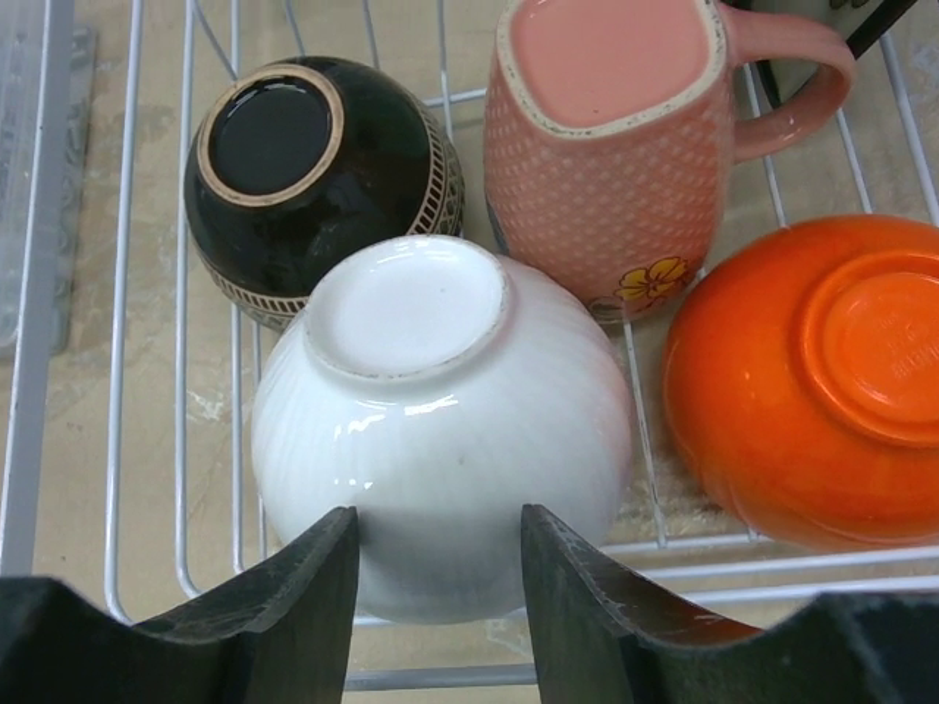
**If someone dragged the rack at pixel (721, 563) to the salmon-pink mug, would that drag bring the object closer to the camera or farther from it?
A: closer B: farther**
A: closer

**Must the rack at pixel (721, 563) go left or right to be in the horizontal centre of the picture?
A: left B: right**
A: left

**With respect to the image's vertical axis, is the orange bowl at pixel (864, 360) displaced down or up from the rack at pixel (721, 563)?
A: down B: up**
B: up

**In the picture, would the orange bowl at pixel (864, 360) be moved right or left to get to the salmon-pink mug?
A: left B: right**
A: left

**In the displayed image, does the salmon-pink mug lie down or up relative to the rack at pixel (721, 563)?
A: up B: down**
A: up

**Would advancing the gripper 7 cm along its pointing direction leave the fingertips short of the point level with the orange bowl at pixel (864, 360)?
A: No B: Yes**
A: No

